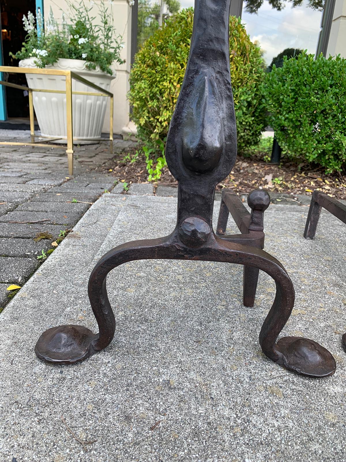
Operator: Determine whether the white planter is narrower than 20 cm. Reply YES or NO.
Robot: NO
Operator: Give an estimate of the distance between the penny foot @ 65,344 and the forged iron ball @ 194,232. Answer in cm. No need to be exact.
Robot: around 23 cm
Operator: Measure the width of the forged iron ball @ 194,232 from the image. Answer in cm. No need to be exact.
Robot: around 4 cm
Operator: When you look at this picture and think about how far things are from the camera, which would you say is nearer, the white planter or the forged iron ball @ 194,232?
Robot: the forged iron ball
